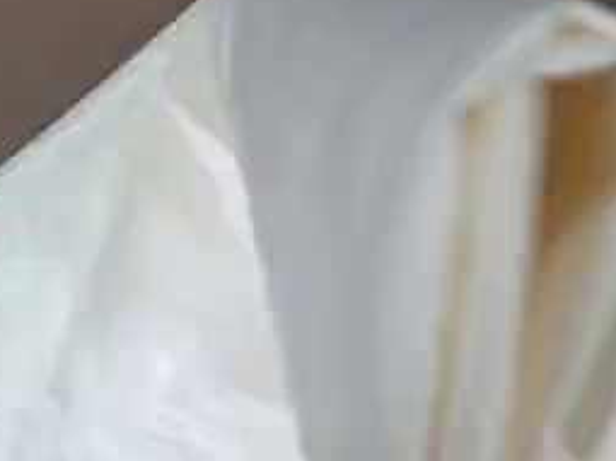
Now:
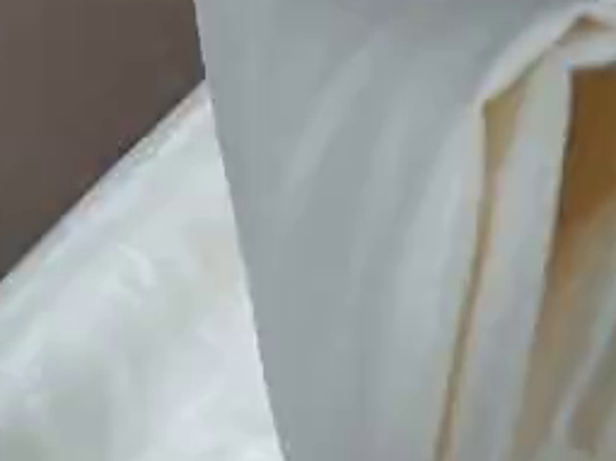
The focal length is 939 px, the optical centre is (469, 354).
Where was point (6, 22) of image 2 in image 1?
out of view
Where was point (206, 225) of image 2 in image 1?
out of view
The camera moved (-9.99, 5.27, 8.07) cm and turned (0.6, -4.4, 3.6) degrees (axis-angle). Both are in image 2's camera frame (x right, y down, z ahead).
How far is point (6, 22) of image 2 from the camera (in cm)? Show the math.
Match in image 1: out of view, so can't triangulate
Estimated depth ≈ 32.6 cm
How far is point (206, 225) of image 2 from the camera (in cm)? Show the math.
Match in image 1: out of view, so can't triangulate
Estimated depth ≈ 33.0 cm
